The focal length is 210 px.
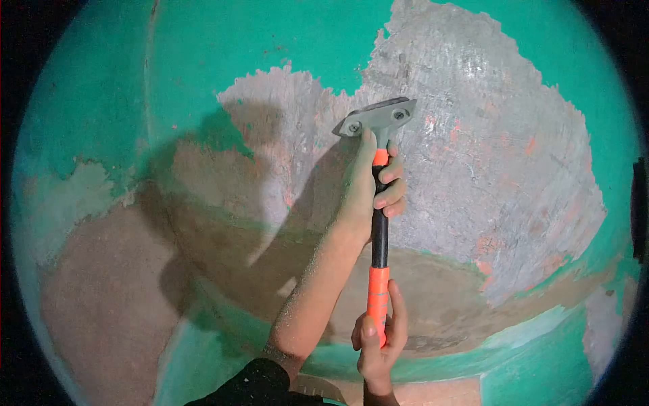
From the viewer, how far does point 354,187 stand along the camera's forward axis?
22.0cm

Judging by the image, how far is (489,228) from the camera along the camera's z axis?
325 millimetres

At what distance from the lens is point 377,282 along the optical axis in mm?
230

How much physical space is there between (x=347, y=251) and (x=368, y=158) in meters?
0.111

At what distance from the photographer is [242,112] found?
0.277m

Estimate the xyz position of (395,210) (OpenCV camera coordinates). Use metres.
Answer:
(0.075, -0.001, 0.227)

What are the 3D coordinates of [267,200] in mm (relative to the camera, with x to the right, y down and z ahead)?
(-113, -20, 373)

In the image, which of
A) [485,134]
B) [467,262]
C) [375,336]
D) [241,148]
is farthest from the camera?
[467,262]

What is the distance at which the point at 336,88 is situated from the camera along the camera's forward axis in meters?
0.244

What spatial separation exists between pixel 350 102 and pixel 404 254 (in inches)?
11.77

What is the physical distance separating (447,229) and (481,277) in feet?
0.714

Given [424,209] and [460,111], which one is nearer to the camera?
[460,111]

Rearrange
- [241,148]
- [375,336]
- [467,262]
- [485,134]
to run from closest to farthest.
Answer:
[375,336], [485,134], [241,148], [467,262]

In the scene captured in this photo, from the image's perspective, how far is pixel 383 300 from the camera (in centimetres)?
22.9

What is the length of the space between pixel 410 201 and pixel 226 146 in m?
0.326

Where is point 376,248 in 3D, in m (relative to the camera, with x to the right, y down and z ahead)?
(0.054, 0.044, 0.235)

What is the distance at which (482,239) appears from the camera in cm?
34.2

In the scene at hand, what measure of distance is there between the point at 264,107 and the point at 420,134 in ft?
0.755

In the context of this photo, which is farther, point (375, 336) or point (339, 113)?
point (339, 113)

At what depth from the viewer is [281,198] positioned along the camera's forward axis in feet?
1.202

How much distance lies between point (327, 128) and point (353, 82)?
7.8 cm

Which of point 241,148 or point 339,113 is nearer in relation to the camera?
point 339,113

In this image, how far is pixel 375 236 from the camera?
0.235 m
